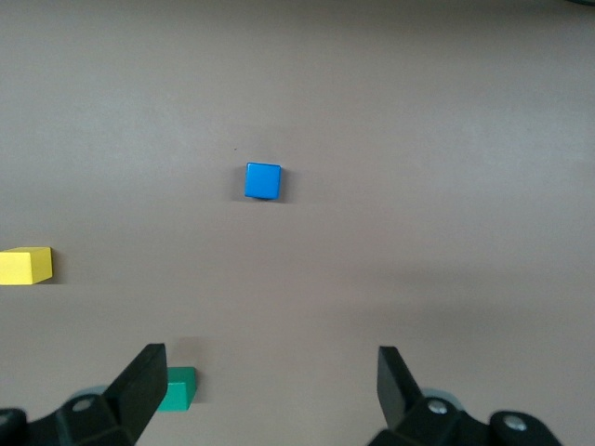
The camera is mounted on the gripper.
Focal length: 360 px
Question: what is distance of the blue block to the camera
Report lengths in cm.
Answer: Estimated at 53 cm.

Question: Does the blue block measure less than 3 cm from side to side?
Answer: No

